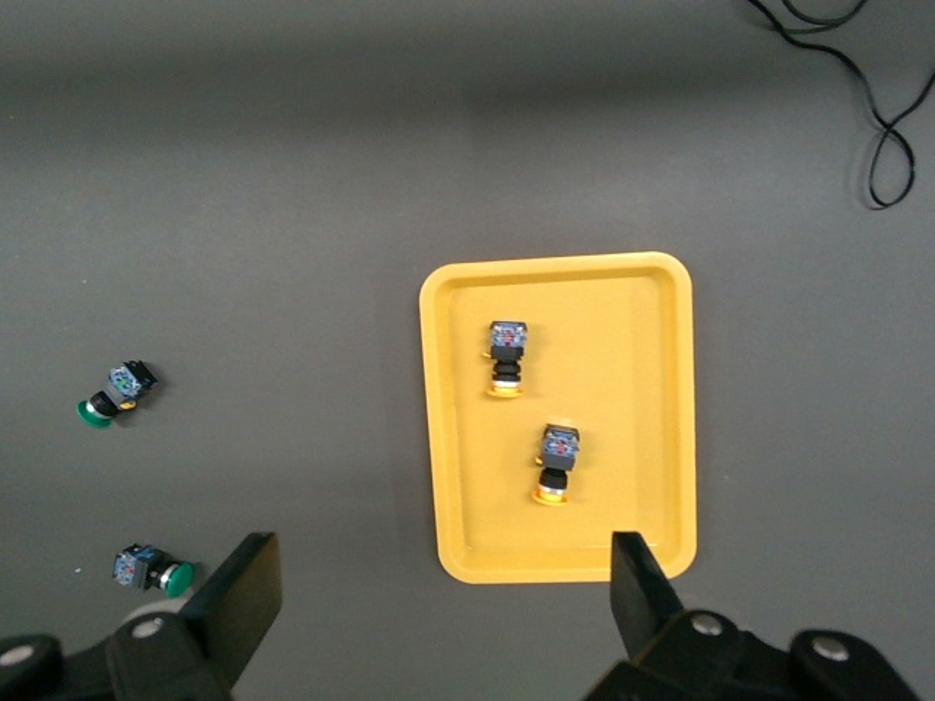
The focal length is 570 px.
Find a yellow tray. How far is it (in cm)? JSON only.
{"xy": [608, 371], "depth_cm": 58.5}
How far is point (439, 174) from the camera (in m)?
0.581
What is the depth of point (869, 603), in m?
0.589
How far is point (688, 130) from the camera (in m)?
0.554
